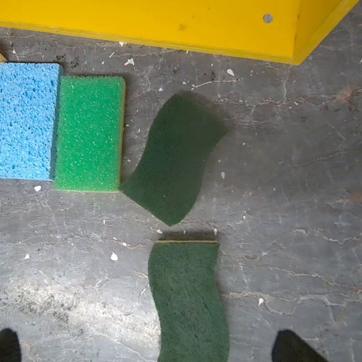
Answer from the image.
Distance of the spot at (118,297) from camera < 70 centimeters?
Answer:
yes
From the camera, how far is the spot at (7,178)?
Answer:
28.1 centimeters
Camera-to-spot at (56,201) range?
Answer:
28.1 centimeters
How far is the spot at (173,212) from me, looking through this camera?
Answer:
26.6 centimeters
